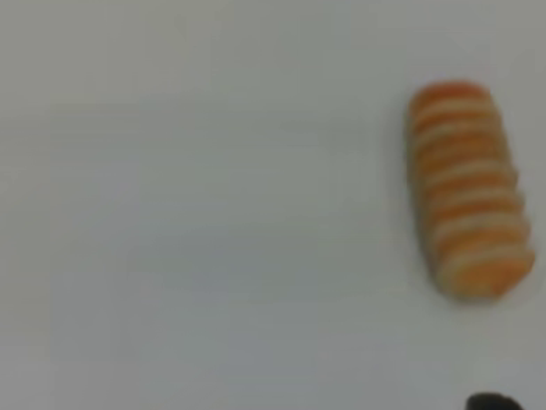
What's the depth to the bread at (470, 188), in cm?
51.5 cm.
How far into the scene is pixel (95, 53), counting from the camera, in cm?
61.1 cm.
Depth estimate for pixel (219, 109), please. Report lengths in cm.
58.9 cm.
